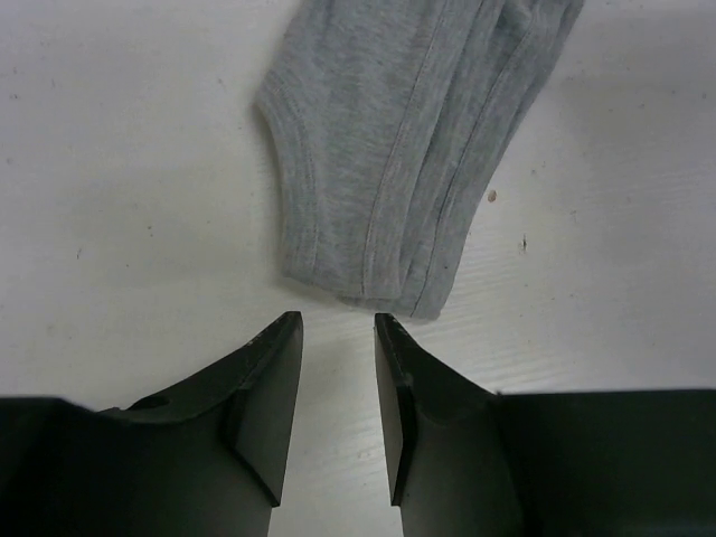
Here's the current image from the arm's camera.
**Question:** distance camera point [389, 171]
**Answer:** Around 193 mm.

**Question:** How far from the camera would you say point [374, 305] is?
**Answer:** Around 191 mm.

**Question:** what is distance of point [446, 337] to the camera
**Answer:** Around 196 mm.

